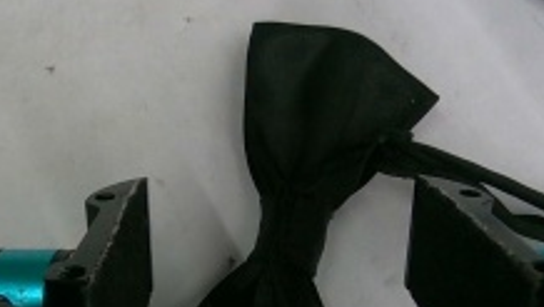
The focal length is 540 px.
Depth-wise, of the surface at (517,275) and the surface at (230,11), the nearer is the surface at (517,275).
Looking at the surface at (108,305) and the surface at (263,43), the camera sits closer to the surface at (108,305).
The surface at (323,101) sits 128 millimeters from the camera.
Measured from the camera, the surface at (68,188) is 131 millimeters away.
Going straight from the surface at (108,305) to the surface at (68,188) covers 66 millimeters.
